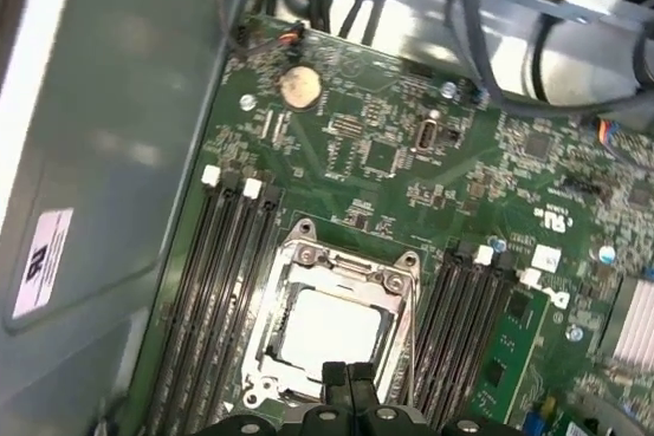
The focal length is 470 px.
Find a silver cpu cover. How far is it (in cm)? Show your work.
Pixel: (335, 304)
Opposite edges: (260, 307), (403, 350)
Size in pixels = √((403 − 260)² + (350 − 307)²) = 149 px
Physical size ≈ 7.6 cm
Distance = focal length × physical size / size in pixels = 470 × 7.6 / 149 = 24.0 cm
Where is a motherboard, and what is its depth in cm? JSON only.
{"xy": [413, 229], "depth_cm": 23.9}
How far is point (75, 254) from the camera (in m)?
0.148
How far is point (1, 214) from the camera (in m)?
0.091
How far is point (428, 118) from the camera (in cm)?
22.6
